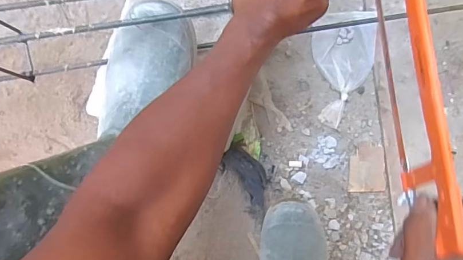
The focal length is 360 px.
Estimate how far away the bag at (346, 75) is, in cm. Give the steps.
Edges: (337, 12), (336, 129)
Real size ≈ 19.2 cm
Apparent size = sqrt((337 - 336)^2 + (129 - 12)^2) = 117 px
Depth = focal length * real size / apparent size = 360 * 19.2 / 117 = 59.1 cm
